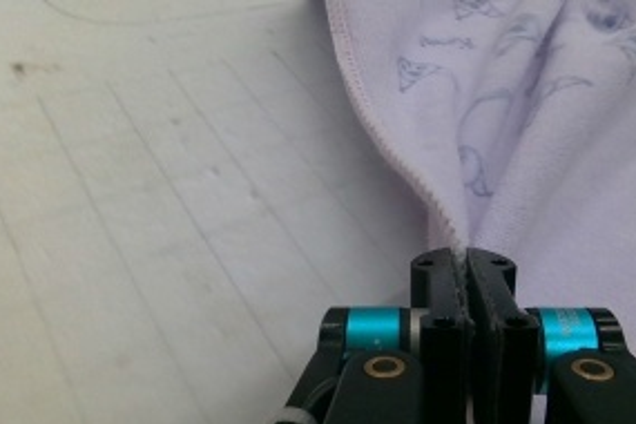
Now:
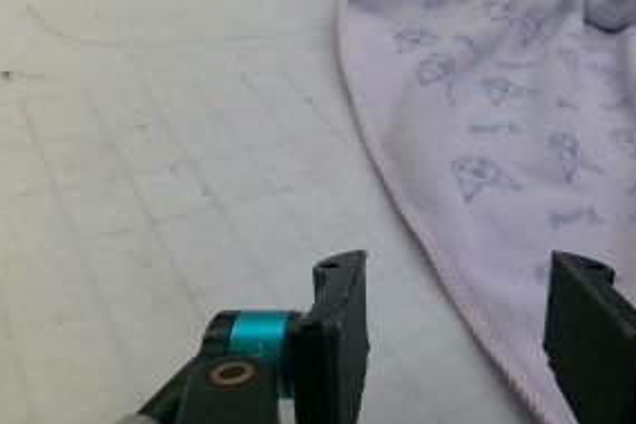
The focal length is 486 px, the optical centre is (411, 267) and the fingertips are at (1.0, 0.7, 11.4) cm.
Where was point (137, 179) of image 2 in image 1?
[179, 185]
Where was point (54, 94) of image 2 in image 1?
[74, 88]
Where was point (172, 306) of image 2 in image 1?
[241, 337]
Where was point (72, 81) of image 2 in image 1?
[91, 71]
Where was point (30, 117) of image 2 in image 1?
[52, 117]
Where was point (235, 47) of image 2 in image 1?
[262, 18]
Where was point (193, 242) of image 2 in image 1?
[250, 256]
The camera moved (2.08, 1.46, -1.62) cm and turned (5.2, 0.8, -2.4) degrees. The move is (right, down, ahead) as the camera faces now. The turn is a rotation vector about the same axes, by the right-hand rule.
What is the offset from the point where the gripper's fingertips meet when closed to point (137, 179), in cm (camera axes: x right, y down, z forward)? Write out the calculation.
Match in image 1: (179, 185)
Lens distortion: small
Without the rotation = (179, 185) rotated by (-5.2, -0.8, 2.4) degrees = (176, 220)
Shift in y = 220 - 179 = 41 px
Pixels from centre = 220 - 267 = -47 px
Depth = (focal length · move down - pixels from centre · move ahead) / shift = (486 · 1.46 - (-47) · (-1.62)) / 41 = (709.56 - 76.14) / 41 = 633.42 / 41 = 15.4 cm
Right of the camera = (x - centre x) · depth / focal length = (137 - 411) · 15.4 / 486 = -8.7 cm
Down from the camera = (y - centre y) · depth / focal length = (179 - 267) · 15.4 / 486 = -2.8 cm
Offset = (right, down, depth) - fingertips = (-8.7, -2.8, 15.4) - (1.0, 0.7, 11.4) = (-9.7, -3.5, 4.0) cm
Between the fingers? no
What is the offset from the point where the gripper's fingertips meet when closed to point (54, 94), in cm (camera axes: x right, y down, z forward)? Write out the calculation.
Match in image 1: (74, 88)
Lens distortion: small
Without the rotation = (74, 88) rotated by (-5.2, -0.8, 2.4) degrees = (81, 122)
Shift in y = 122 - 94 = 28 px
Pixels from centre = 122 - 267 = -145 px
Depth = (focal length · move down - pixels from centre · move ahead) / shift = (486 · 1.46 - (-145) · (-1.62)) / 28 = (709.56 - 234.9) / 28 = 474.66 / 28 = 17.0 cm
Right of the camera = (x - centre x) · depth / focal length = (54 - 411) · 17.0 / 486 = -12.5 cm
Down from the camera = (y - centre y) · depth / focal length = (94 - 267) · 17.0 / 486 = -6.1 cm
Offset = (right, down, depth) - fingertips = (-12.5, -6.1, 17.0) - (1.0, 0.7, 11.4) = (-13.5, -6.8, 5.6) cm
Between the fingers? no
